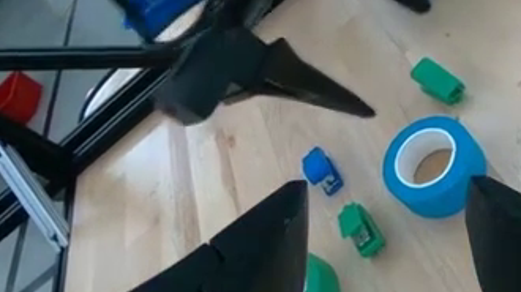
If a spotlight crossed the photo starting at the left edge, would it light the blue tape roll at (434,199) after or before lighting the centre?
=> after
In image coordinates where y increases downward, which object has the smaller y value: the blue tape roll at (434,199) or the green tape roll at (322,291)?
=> the blue tape roll
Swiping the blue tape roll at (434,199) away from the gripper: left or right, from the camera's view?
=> right
